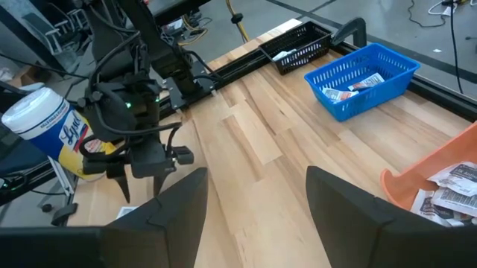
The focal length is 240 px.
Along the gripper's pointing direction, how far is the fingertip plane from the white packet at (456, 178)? 0.156 m
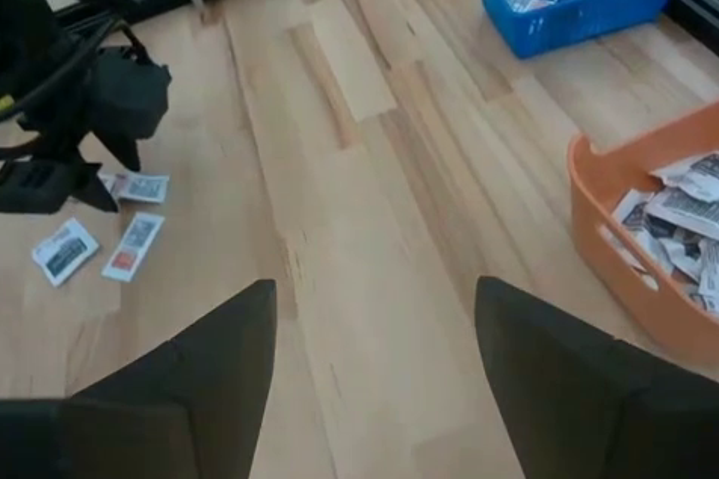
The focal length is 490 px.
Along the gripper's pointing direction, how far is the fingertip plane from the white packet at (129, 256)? 0.284 m
